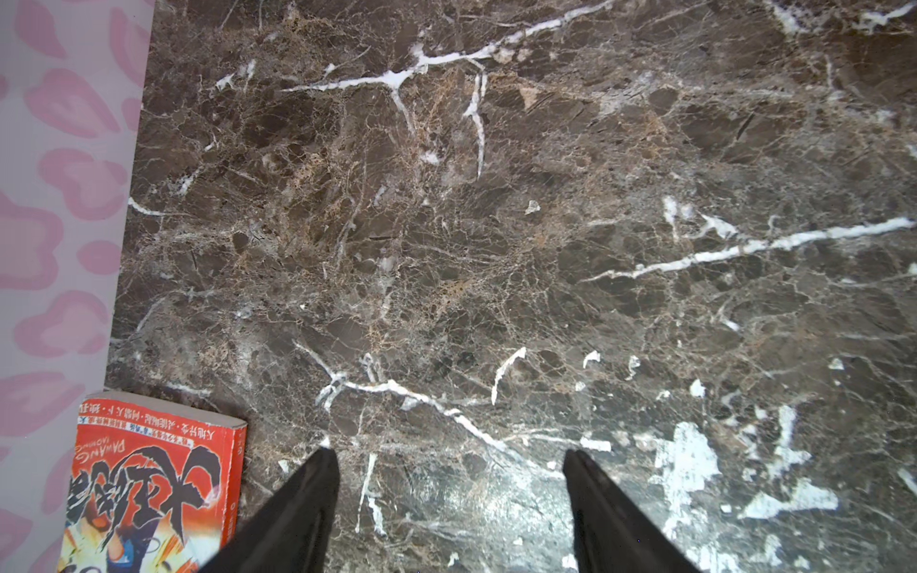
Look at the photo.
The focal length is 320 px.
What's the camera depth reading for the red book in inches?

10.0

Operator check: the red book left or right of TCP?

left

